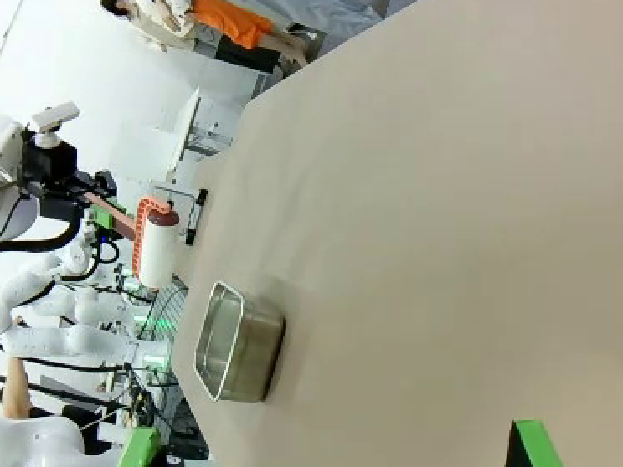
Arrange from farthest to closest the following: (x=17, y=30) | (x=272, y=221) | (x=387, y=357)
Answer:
1. (x=17, y=30)
2. (x=272, y=221)
3. (x=387, y=357)

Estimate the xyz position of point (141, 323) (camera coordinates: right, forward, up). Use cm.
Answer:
(-85.7, 294.6, -44.3)

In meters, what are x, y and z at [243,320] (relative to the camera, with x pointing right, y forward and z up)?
(-0.074, 0.649, -0.093)

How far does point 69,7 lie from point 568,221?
204.88 inches

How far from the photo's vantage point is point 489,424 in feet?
1.081

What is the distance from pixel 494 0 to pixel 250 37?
3.758 meters

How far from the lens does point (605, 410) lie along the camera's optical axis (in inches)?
10.08

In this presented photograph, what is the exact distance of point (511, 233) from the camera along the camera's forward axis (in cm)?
36.7

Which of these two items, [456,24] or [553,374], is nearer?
[553,374]

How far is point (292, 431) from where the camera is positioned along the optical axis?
0.583 meters

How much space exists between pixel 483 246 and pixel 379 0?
3.314m

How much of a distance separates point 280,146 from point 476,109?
1.689 ft

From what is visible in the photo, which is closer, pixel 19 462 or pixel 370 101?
pixel 370 101

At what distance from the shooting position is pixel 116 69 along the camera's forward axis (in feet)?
15.814

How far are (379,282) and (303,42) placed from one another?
4.064 metres

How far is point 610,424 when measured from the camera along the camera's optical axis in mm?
250

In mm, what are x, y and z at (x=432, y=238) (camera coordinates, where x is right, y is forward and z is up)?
(92, 453, -3)

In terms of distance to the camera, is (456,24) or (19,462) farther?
(19,462)

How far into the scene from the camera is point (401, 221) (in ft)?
1.658

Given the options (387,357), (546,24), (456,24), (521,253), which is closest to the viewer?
(521,253)

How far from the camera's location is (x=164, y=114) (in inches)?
196.83

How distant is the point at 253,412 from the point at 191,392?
1.150ft

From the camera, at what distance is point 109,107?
189.01 inches
